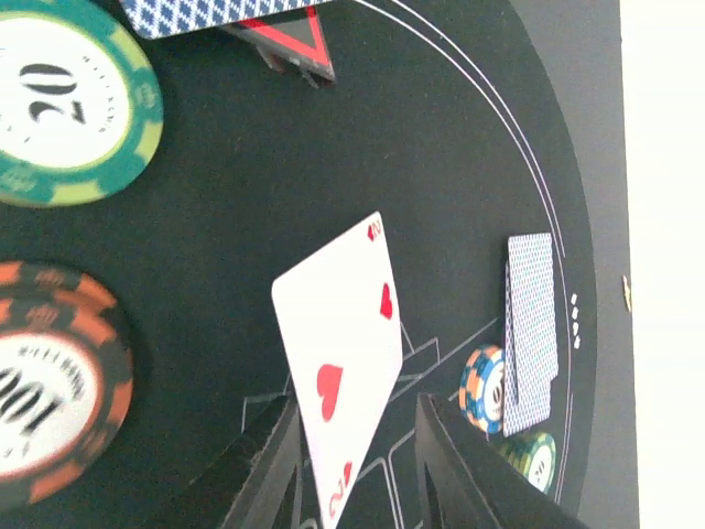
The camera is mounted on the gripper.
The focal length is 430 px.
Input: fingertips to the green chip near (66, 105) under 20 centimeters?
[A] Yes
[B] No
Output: A
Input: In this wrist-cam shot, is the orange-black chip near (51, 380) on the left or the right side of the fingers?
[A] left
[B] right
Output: A
